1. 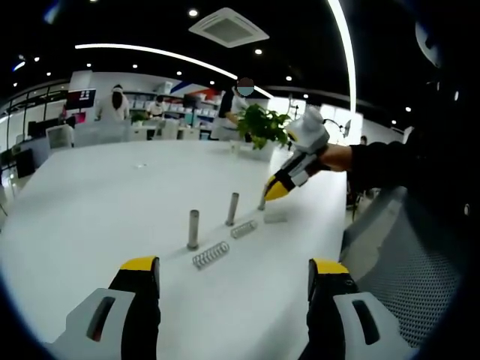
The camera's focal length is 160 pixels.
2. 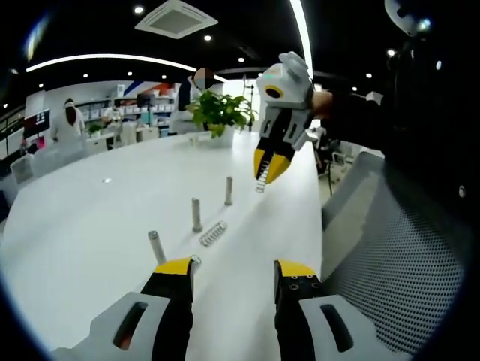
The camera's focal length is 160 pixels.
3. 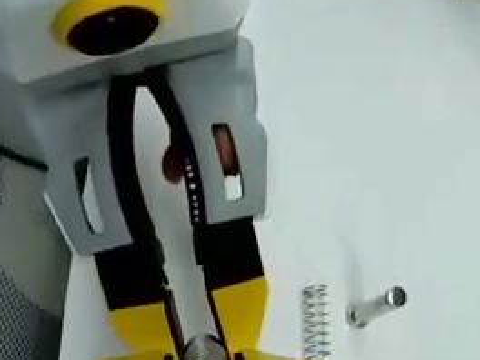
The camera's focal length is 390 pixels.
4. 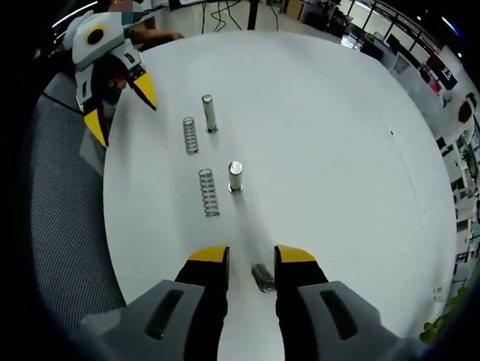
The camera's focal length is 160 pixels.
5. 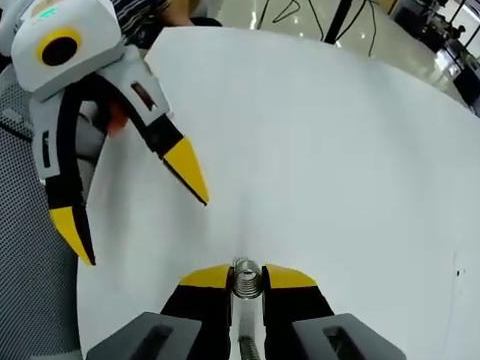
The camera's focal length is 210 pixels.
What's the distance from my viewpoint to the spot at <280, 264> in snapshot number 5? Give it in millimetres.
201 mm
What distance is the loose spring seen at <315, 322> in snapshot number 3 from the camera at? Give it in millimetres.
228 mm
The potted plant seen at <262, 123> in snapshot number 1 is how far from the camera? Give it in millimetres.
819 mm
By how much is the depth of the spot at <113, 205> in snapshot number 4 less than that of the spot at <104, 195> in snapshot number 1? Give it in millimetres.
89 mm
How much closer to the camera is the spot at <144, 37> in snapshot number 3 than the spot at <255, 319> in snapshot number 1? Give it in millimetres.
29 mm
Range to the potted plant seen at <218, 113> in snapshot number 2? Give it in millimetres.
766 mm
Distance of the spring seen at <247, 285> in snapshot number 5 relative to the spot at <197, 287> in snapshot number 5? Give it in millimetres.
36 mm
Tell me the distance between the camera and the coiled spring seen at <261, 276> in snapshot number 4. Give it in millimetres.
138 mm
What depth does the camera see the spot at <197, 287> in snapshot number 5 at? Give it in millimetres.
82 mm
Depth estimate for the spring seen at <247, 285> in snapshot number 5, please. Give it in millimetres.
107 mm
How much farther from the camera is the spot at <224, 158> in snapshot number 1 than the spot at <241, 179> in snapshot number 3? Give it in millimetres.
654 mm
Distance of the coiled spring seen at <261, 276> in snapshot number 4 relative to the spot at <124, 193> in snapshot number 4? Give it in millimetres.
199 mm
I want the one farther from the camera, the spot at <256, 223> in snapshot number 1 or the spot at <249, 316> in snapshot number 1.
the spot at <256, 223> in snapshot number 1
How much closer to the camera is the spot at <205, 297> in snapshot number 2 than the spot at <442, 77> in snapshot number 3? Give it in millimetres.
220 mm
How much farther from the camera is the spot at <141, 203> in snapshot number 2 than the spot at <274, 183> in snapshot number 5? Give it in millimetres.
62 mm
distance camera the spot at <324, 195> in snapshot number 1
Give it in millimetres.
528 mm
